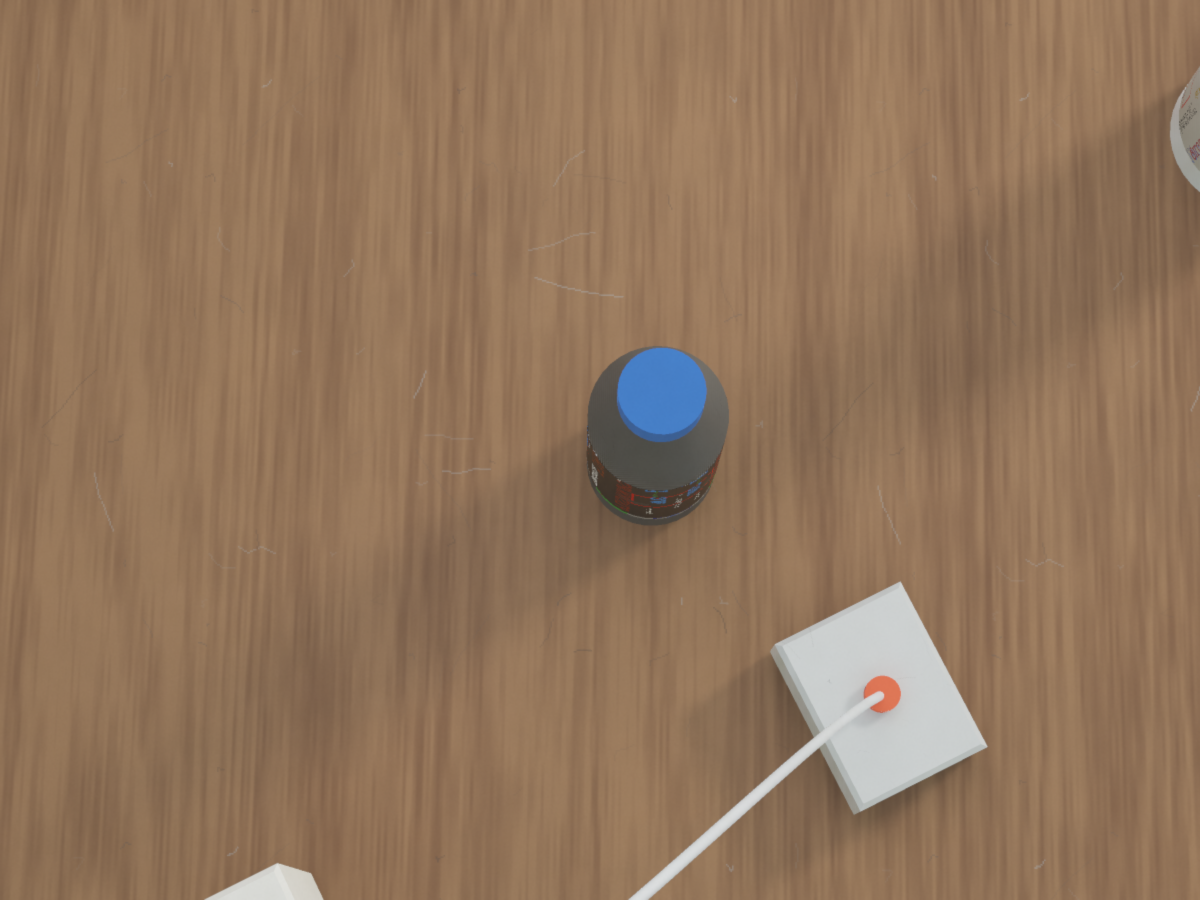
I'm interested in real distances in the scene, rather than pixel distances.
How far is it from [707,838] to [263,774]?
27.9 centimetres

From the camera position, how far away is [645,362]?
839mm

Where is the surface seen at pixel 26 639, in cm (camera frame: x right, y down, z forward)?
(-21.8, 7.2, 94.2)

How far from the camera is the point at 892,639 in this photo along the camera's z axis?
91.9cm

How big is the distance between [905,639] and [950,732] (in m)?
0.04

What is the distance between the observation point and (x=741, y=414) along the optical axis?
962 millimetres

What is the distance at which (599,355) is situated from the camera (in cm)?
96.6

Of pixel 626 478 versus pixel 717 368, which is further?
pixel 717 368

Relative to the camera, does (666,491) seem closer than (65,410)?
Yes

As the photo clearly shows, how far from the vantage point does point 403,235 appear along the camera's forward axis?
975 mm

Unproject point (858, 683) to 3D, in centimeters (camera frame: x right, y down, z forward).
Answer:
(9.5, 8.6, 91.5)

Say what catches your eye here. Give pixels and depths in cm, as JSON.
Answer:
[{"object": "bottle", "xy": [655, 434], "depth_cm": 83.5}]

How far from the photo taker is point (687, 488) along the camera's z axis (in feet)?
2.92

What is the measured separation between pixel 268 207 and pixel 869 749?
0.32 meters

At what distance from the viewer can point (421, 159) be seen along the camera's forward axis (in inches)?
38.64

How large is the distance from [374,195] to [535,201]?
64mm

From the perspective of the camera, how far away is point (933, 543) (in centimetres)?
95.3

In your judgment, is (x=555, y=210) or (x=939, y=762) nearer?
(x=939, y=762)
